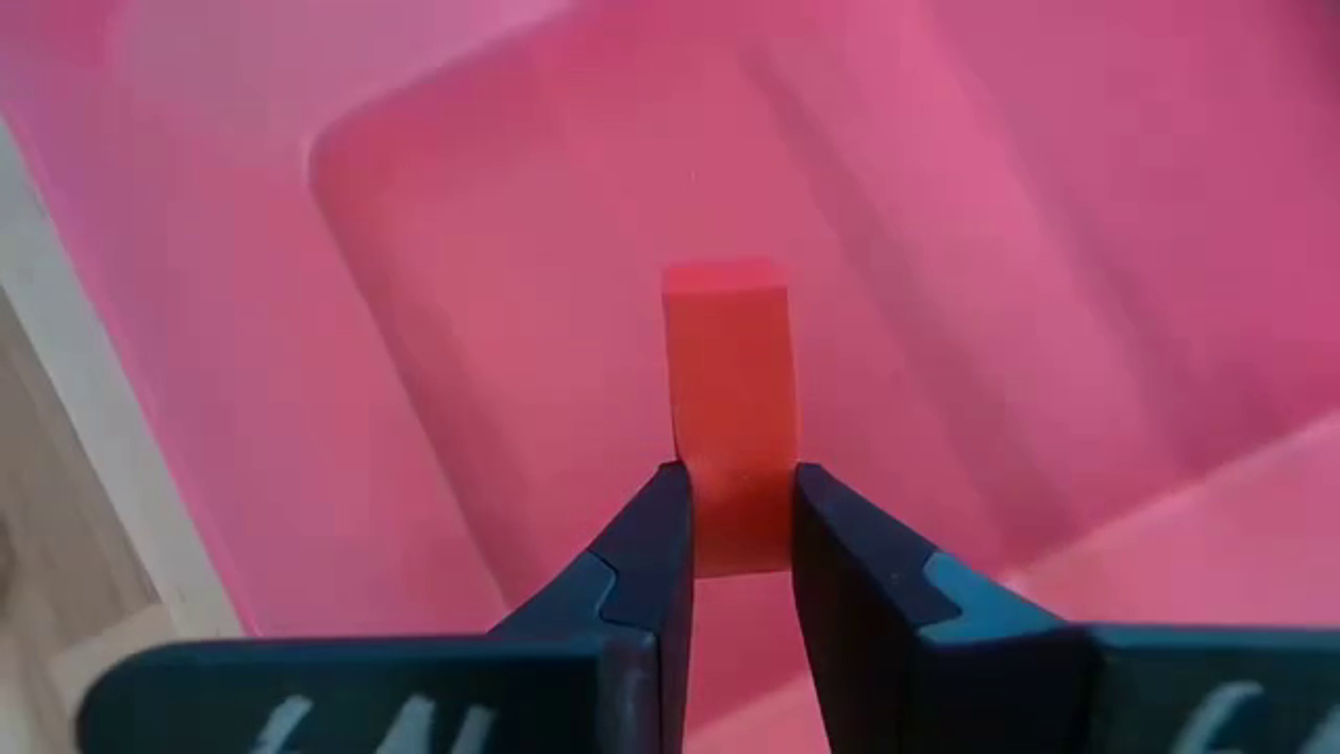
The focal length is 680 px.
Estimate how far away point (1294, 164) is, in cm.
16.4
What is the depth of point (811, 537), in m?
0.09
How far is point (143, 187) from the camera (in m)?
0.16
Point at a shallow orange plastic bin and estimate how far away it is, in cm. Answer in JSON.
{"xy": [380, 191], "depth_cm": 16.3}
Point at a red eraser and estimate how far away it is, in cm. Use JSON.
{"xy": [723, 296], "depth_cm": 9.5}
